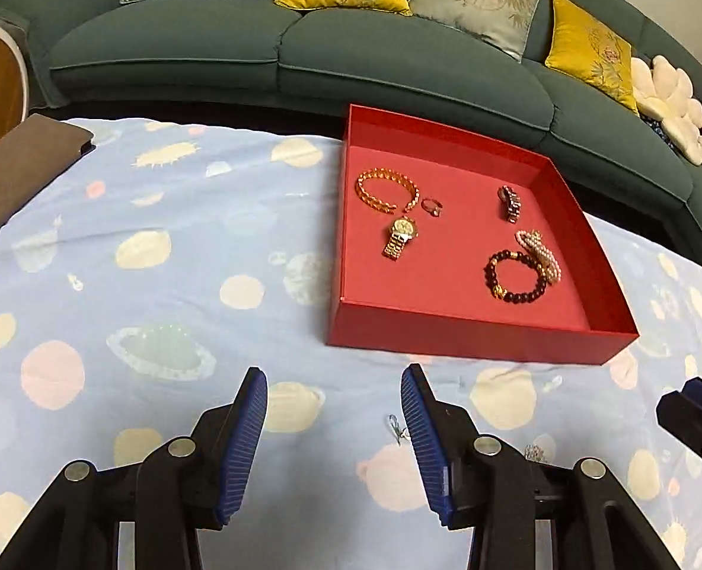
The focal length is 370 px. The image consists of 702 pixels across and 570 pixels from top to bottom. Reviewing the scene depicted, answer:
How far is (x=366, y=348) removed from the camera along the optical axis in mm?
234

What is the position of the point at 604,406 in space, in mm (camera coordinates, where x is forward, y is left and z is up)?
(238, -210, -99)

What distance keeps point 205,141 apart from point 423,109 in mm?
627

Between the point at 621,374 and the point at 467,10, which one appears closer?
the point at 621,374

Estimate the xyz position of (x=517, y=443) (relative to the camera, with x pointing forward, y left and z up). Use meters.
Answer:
(0.210, -0.111, -0.105)

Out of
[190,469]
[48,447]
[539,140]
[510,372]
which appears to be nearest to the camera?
[190,469]

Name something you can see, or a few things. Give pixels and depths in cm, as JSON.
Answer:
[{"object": "watch", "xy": [399, 236], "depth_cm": 28.4}]

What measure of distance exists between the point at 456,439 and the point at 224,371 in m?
0.159

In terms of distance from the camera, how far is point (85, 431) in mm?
160

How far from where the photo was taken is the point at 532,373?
24.4 cm

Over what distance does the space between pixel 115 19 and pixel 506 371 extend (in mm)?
1197

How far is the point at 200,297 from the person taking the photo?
0.763 ft

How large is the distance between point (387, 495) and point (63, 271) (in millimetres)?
275

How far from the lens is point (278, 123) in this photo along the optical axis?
0.985m

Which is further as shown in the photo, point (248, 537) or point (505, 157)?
point (505, 157)

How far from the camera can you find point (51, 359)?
0.177 meters

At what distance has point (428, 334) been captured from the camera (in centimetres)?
21.5

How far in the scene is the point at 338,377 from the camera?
21.8cm
